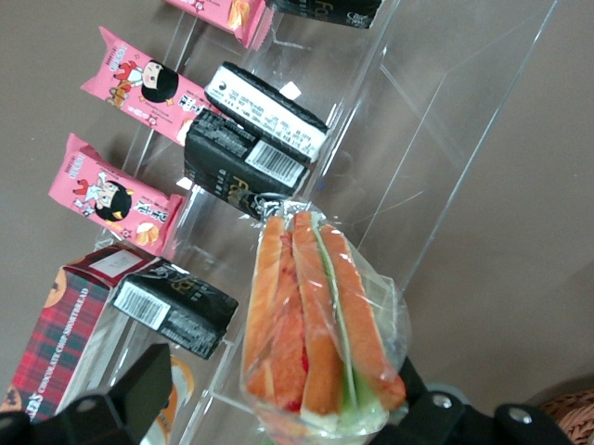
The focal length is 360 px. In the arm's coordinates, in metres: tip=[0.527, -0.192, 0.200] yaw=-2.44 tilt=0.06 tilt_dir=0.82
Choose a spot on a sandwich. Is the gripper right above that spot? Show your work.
Sandwich: pixel (316, 324)
Going straight down, the gripper lands at: (278, 345)
Gap right in the image ~ 0.017 m
Gap up in the image ~ 0.021 m
Image right, in the arm's axes = (cos(yaw), sin(yaw)) = (cos(-2.44), sin(-2.44)) = (-0.764, -0.645)
Image up, in the arm's axes = (-sin(yaw), cos(yaw)) = (0.645, -0.764)
Move = gap right * image right + gap up * image up = 0.017 * (-0.764, -0.645) + 0.021 * (0.645, -0.764) = (0.001, -0.027) m
Goal = tip + move = (0.527, -0.192) + (0.001, -0.027) = (0.528, -0.219) m
Distance to move = sqrt(0.001**2 + (-0.027)**2) = 0.027 m
Lined up (within 0.02 m)? 0.027 >= 0.02, so no
